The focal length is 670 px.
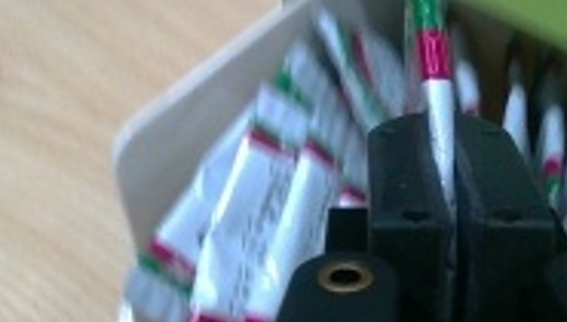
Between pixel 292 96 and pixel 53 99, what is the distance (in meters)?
0.175

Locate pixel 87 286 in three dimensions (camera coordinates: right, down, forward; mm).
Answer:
(-71, 46, 258)

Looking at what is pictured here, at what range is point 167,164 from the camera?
0.557 feet

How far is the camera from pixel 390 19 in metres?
0.217

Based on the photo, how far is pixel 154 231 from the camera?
177 mm

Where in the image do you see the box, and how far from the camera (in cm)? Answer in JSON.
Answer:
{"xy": [179, 136], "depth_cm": 16.9}

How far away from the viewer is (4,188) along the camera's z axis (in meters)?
0.288

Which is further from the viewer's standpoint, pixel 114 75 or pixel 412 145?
pixel 114 75

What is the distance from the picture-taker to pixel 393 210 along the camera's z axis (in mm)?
81

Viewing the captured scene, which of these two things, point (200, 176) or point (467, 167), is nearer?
point (467, 167)

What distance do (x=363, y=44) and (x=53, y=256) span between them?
0.148m

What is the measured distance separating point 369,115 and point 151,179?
0.059 m

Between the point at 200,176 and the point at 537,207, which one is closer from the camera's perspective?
the point at 537,207

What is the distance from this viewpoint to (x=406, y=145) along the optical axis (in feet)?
0.338

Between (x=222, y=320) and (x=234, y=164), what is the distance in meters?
0.039

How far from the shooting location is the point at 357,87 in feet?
0.597

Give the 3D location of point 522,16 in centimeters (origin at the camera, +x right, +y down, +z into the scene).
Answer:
(6.0, -3.6, 16.0)

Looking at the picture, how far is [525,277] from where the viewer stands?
7.6 cm
